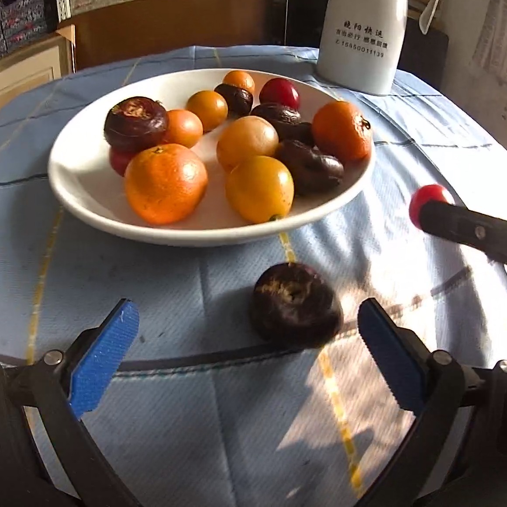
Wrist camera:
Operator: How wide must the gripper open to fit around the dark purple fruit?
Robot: Roughly 4.1 cm.
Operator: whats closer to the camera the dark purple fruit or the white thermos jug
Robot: The dark purple fruit.
